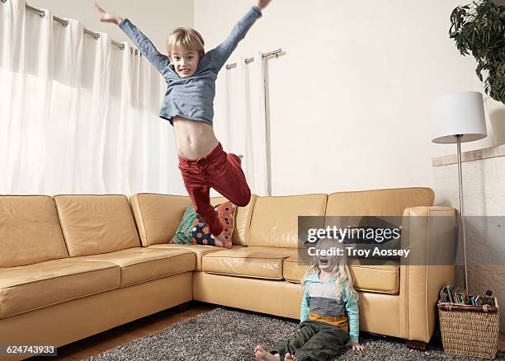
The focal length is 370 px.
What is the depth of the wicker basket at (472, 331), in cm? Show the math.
Edge pixels: (486, 296), (486, 359)
Real size ≈ 30.3 cm
Size in pixels = 359 - 296 = 63 px
Distance = focal length * real size / size in pixels = 370 * 30.3 / 63 = 178.0 cm
